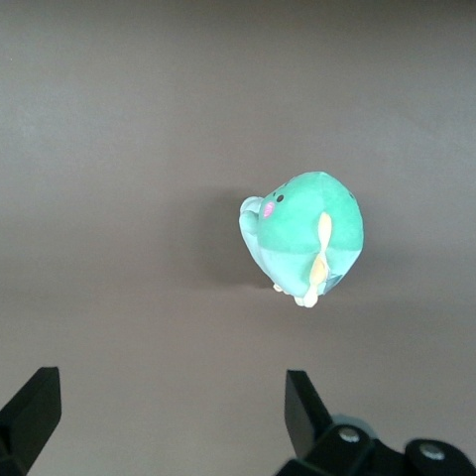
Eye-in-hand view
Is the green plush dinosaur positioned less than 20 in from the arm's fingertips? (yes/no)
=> Yes.
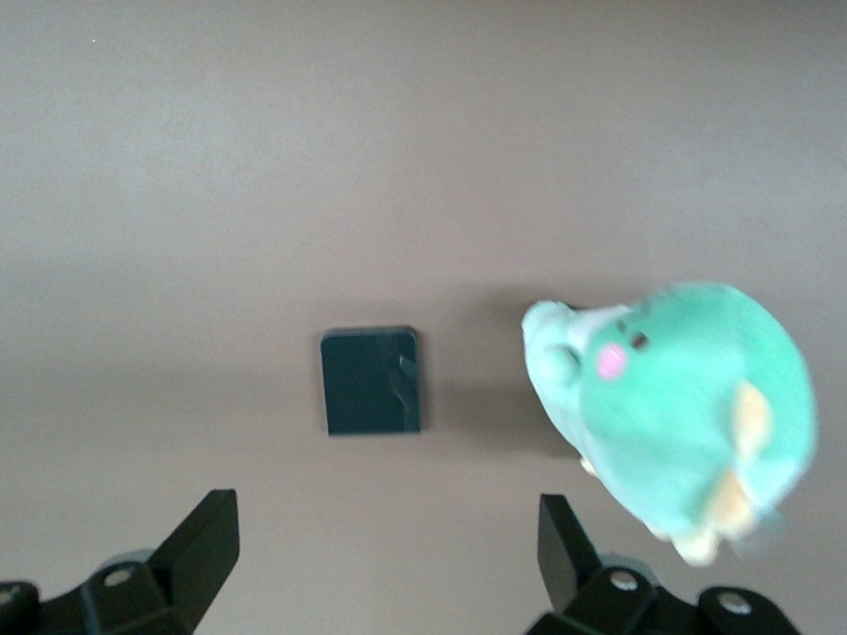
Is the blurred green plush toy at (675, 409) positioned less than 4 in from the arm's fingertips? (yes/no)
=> No.
